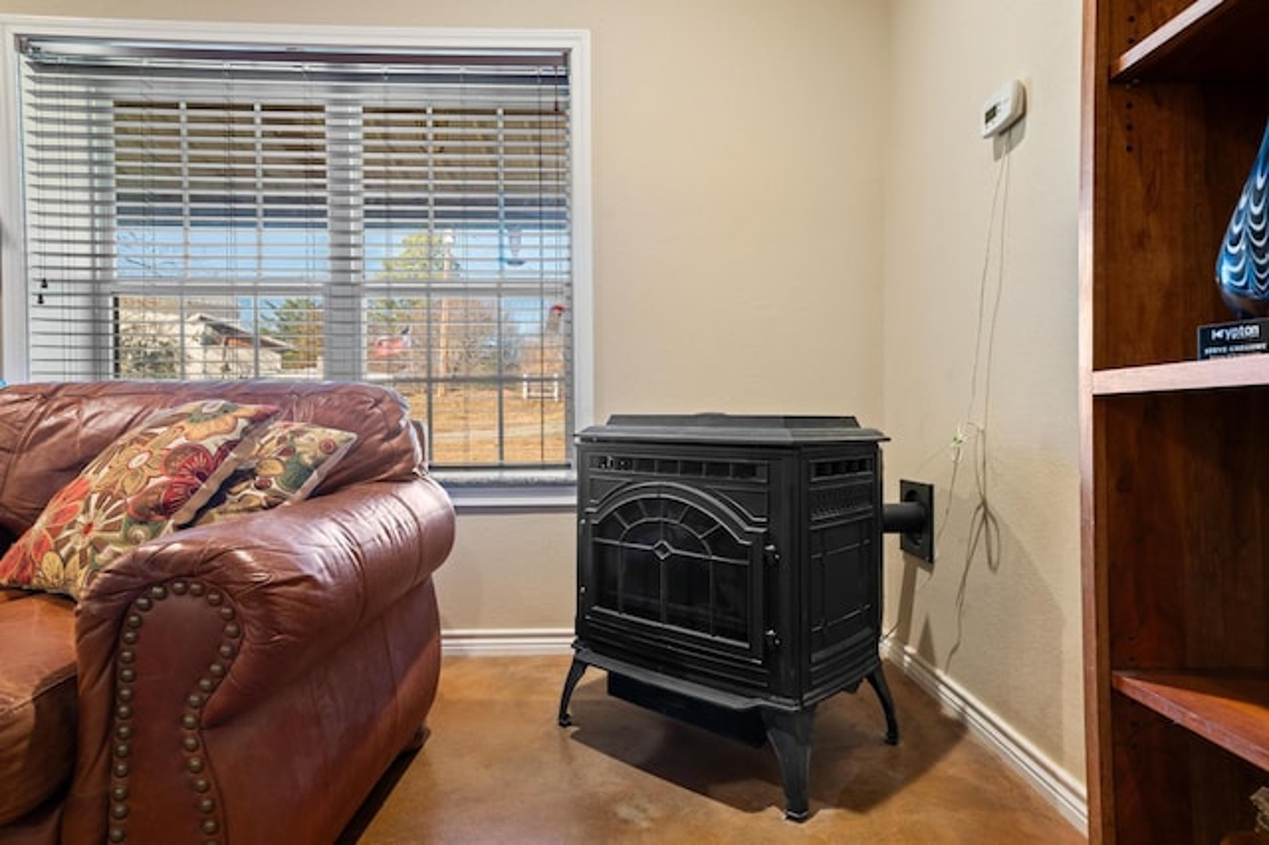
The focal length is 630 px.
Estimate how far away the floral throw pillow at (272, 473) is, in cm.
132.1
